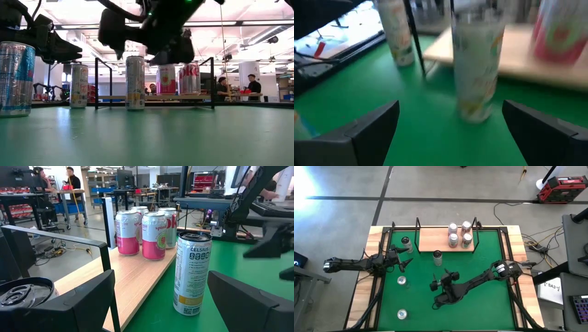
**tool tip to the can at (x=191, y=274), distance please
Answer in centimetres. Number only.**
14.8

